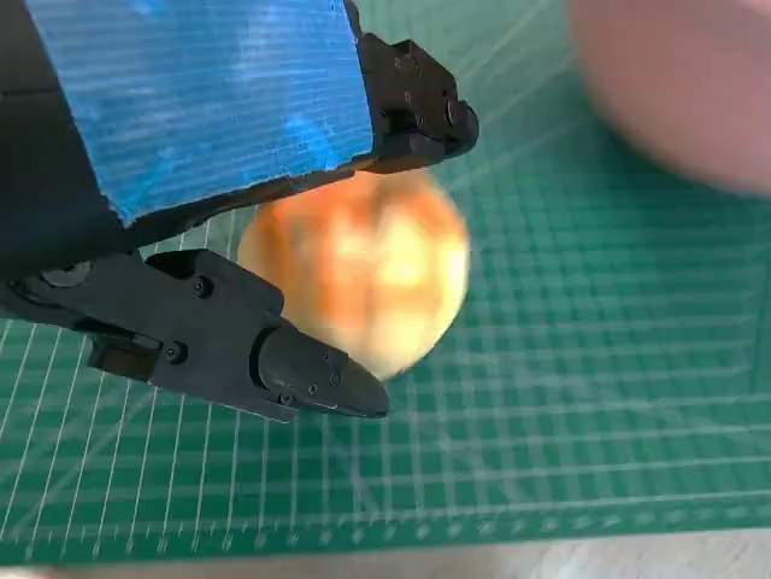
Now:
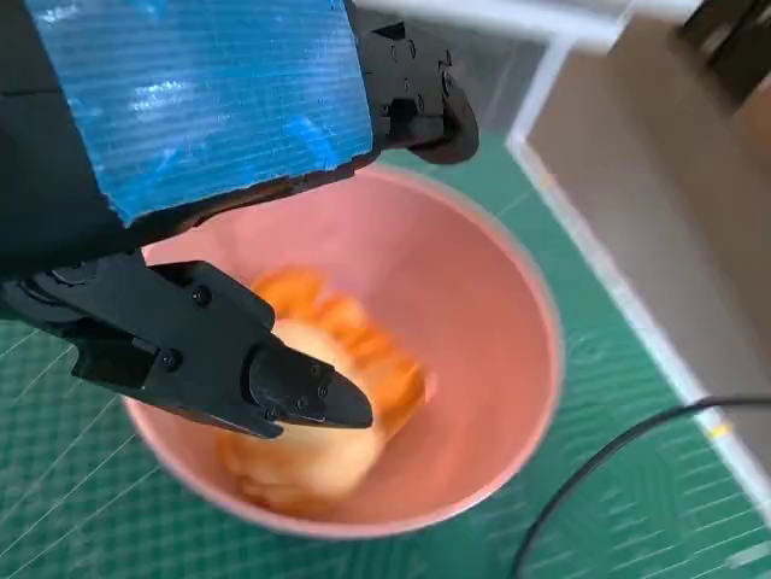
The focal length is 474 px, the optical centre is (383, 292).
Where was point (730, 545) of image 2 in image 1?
out of view
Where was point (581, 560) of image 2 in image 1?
out of view
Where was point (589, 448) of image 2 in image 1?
out of view
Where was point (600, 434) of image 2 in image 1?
out of view
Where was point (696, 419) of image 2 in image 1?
out of view
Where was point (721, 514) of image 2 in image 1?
out of view
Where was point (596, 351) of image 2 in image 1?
out of view
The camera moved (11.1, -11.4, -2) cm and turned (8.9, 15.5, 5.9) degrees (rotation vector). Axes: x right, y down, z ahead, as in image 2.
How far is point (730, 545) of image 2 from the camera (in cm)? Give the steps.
Same point in image 1: out of view, so can't triangulate
Depth by eye ≈ 26.5 cm
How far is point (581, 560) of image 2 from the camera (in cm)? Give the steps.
Same point in image 1: out of view, so can't triangulate
Depth by eye ≈ 24.4 cm
